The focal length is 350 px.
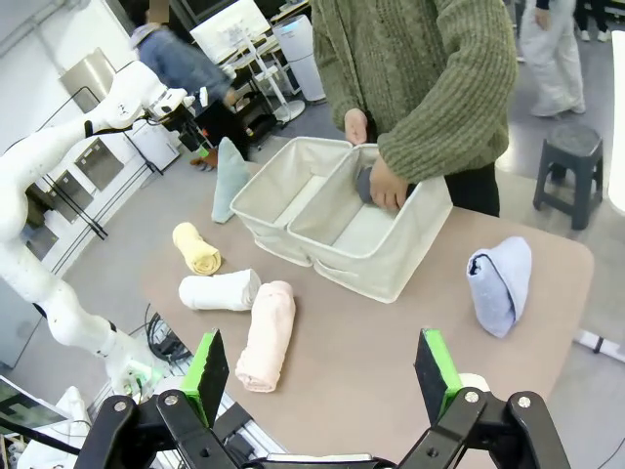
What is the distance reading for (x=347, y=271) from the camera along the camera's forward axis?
0.643 meters

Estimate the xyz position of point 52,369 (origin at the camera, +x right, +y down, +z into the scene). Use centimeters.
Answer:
(-248.3, 120.2, 256.5)

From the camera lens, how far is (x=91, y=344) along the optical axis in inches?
32.42

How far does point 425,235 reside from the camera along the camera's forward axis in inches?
26.36

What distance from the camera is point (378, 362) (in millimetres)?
592

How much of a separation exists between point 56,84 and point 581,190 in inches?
187.43

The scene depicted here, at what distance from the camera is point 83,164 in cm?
348.6

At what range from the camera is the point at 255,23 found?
9.478 ft

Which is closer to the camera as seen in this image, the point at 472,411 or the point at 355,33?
the point at 472,411

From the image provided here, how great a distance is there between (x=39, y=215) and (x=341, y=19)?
4.025 m

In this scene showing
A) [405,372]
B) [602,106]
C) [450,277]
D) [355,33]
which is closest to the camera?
[405,372]

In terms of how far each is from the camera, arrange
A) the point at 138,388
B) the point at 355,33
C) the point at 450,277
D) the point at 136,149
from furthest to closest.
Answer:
1. the point at 136,149
2. the point at 138,388
3. the point at 355,33
4. the point at 450,277

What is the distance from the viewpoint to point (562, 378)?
1.106 m

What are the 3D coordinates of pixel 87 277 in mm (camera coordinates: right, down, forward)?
(-2403, 358, 3230)

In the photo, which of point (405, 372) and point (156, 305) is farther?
point (156, 305)

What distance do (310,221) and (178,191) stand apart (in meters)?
3.069

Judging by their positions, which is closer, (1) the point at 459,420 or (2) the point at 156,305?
(1) the point at 459,420

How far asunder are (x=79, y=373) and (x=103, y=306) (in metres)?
0.658

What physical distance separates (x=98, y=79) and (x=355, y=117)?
3970mm

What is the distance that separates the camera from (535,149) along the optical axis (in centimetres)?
186.7

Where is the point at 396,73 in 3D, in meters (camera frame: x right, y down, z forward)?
(0.174, -0.353, 0.669)

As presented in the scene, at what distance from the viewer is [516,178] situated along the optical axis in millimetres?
1803

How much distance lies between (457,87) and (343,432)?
0.592m
